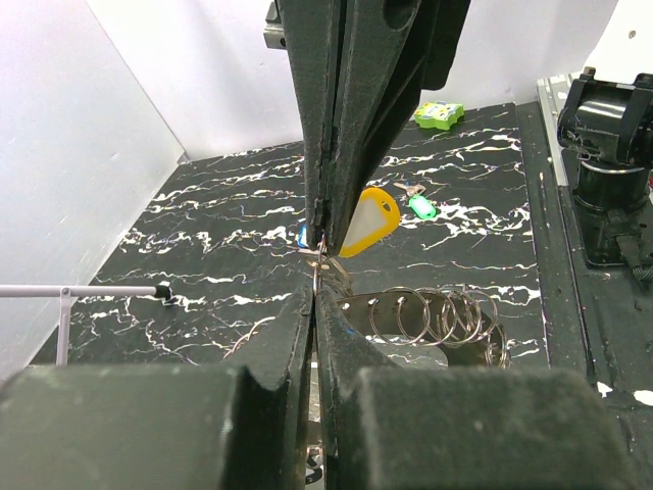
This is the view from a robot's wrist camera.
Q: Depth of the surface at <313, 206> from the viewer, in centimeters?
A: 13.7 centimeters, roughly.
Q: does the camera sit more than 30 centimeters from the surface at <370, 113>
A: No.
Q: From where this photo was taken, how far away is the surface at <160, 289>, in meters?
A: It's about 0.593 meters away.
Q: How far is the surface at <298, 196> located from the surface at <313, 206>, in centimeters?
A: 53.0 centimeters
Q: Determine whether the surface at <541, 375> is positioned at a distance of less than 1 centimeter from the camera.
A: No.
